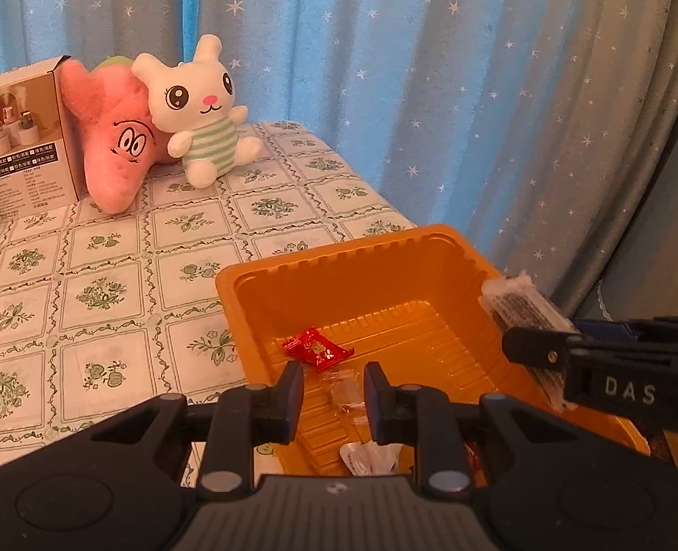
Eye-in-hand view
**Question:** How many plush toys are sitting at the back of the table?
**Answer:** There are two plush toys.

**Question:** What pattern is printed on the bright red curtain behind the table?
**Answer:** The curtain is blue, with stars.

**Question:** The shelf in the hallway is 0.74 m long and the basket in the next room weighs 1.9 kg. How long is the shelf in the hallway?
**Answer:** The shelf in the hallway is 0.74 m long.

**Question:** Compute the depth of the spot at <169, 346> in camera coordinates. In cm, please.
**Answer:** 29.3 cm

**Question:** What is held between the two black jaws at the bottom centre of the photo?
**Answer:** Nothing appears to be held, as the jaws are open over the tray.

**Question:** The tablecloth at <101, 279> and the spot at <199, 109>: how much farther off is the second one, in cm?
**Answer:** 8.4 cm

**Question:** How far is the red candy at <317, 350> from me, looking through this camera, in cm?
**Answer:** 28.9 cm

